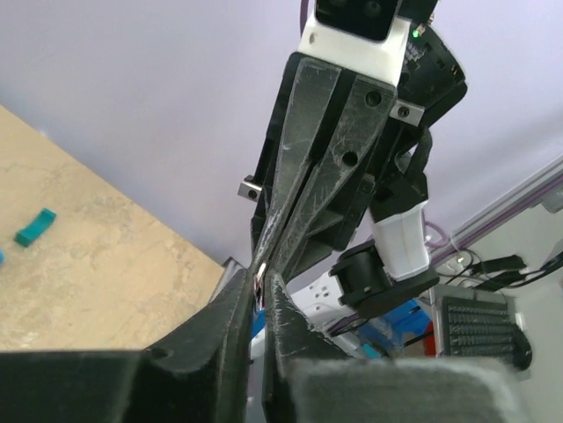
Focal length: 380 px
How far is point (257,181) from where the picture was taken?
24.2 centimetres
Distance, point (313,83) to point (480,270)?
140.0 centimetres
Taking 190 centimetres as the threshold, is point (144,213) beyond it from the camera? True or false?
false
depth from camera for point (49,21)
72.5 centimetres
What depth would a depth sensor at the camera report for point (480,270)?
136.9 centimetres
What is the depth value of point (160,227)?
87.1 centimetres
